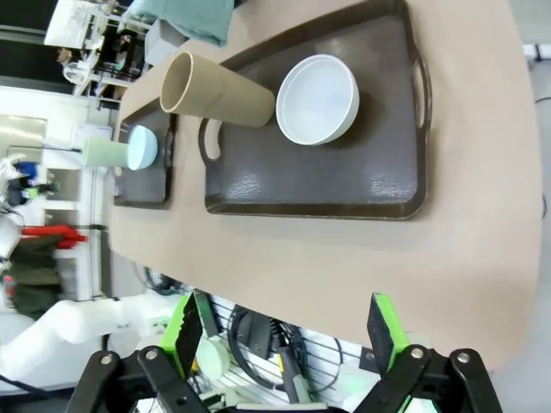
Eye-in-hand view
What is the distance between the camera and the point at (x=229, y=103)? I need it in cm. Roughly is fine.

about 41 cm

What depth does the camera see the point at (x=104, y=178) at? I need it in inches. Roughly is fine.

about 150 in

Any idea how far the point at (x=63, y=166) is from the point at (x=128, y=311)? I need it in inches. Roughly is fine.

about 140 in

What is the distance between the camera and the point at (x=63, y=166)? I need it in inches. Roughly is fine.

about 134 in

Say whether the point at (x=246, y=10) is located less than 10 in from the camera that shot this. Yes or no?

no

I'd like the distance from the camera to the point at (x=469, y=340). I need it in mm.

about 279 mm

